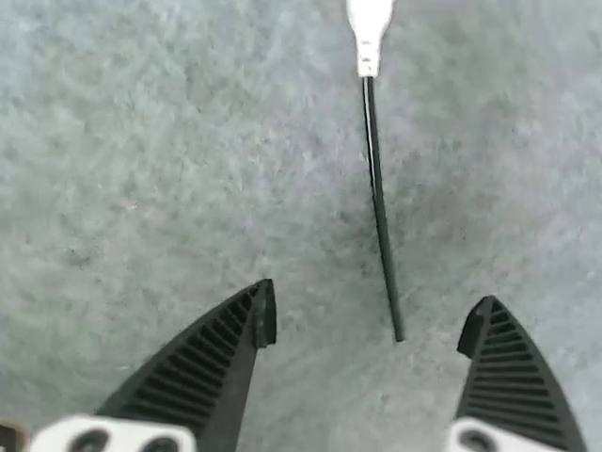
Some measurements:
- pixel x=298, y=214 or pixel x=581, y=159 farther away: Pixel x=581, y=159
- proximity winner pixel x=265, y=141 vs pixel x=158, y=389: Pixel x=158, y=389
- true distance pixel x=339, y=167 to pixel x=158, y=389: 15.0 centimetres
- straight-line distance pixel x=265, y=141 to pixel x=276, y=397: 13.4 centimetres
